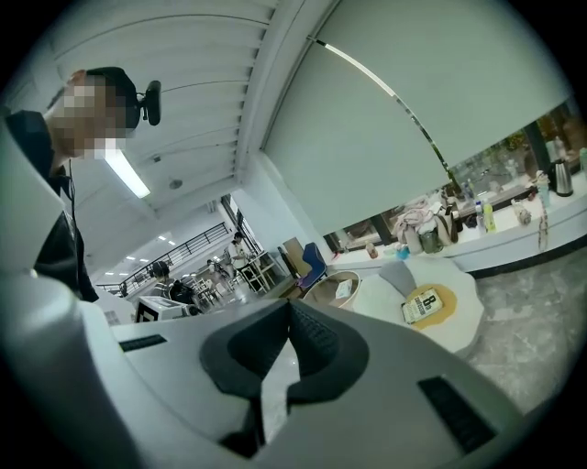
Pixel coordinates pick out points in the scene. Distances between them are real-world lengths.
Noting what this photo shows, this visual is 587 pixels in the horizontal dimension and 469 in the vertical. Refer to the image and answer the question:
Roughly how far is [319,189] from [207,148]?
1772 mm

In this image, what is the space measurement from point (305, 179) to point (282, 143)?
61.6 cm

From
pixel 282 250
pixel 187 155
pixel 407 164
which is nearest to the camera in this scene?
pixel 407 164

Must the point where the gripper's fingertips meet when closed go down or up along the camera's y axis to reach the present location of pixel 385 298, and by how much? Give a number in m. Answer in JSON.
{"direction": "down", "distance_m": 0.417}

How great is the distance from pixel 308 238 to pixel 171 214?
100.59 inches

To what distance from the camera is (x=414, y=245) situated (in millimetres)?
888

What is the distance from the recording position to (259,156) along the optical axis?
81.52 inches

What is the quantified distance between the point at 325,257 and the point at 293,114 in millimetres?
1955

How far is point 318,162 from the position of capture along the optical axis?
1.462m

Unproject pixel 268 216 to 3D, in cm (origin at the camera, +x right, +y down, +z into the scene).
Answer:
(-49.6, -29.9, 266.7)

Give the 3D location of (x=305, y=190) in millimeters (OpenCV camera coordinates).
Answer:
(165, -559, 1844)

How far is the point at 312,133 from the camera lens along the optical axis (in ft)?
4.327

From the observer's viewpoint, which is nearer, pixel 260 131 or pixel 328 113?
pixel 328 113

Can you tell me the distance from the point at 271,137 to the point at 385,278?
2.209 meters

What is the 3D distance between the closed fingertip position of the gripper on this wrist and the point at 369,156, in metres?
1.341

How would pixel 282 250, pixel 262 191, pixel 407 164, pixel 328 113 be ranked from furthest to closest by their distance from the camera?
pixel 282 250, pixel 262 191, pixel 328 113, pixel 407 164

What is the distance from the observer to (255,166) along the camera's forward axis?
213.1 cm

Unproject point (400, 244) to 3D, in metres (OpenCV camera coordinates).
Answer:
(0.991, 0.114, 1.105)

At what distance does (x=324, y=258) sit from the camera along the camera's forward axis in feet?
6.589

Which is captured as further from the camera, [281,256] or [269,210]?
[281,256]

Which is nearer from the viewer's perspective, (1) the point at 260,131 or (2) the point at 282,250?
(1) the point at 260,131

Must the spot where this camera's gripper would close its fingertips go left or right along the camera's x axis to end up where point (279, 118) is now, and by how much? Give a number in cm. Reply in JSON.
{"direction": "left", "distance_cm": 18.1}

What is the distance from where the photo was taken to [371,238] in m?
1.664

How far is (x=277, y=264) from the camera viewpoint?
2997mm

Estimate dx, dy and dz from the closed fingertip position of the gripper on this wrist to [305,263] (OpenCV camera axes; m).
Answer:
(0.223, 0.508, 2.323)

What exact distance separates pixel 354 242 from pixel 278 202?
130.4 centimetres

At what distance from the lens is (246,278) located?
2912 mm
